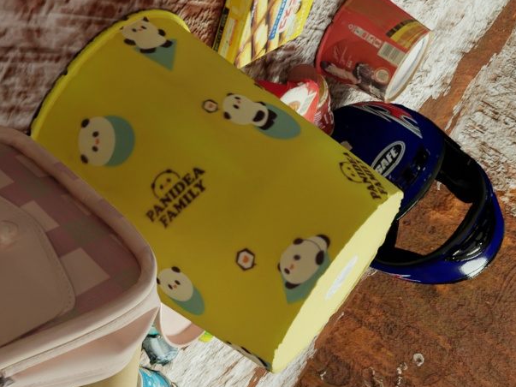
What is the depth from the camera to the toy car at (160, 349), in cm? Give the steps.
Opposite edges: (142, 349), (179, 349)
Actual size across the view ≈ 5.5 cm
Size in pixels = 179 − 142 = 37 px
Focal length ≈ 790 px
Depth = focal length × actual size ÷ size in pixels = 790 × 5.5 ÷ 37 = 117.4 cm
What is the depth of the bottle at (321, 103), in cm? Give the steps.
Opposite edges: (292, 67), (331, 133)
Actual size across the view ≈ 10.3 cm
Size in pixels = √((331 − 292)² + (133 − 67)²) = 77 px
Depth = focal length × actual size ÷ size in pixels = 790 × 10.3 ÷ 77 = 105.7 cm
